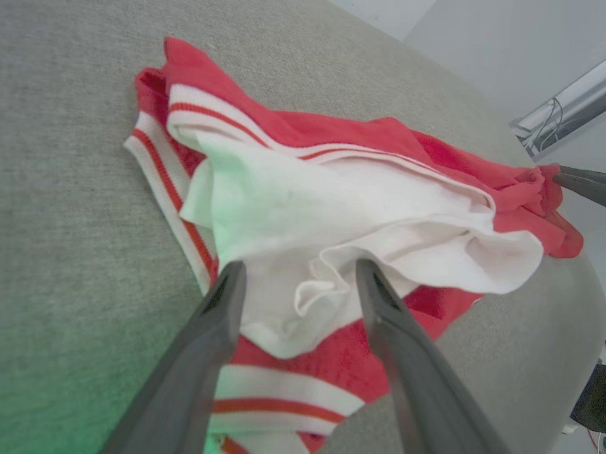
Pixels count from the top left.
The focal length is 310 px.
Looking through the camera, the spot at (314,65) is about 10.1 in away.
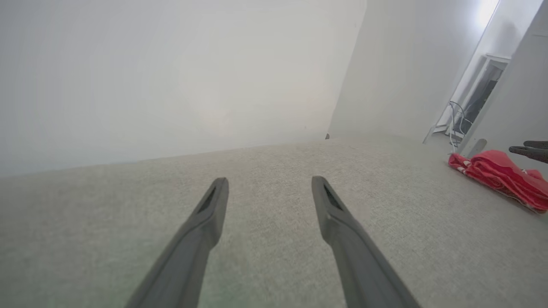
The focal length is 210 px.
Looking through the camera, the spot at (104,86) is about 12.6 in away.
